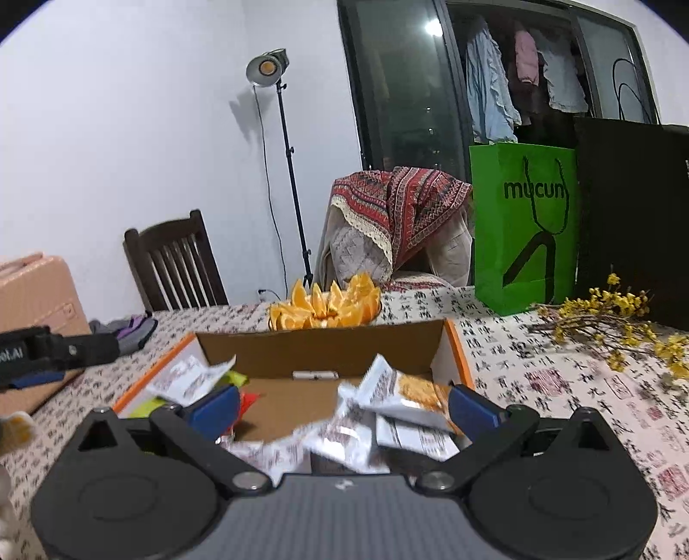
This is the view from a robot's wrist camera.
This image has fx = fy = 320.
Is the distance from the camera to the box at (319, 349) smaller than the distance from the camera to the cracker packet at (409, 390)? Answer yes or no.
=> no
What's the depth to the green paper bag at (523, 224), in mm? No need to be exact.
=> Approximately 414 mm.
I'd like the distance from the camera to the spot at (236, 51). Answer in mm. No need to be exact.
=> Close to 1312 mm.
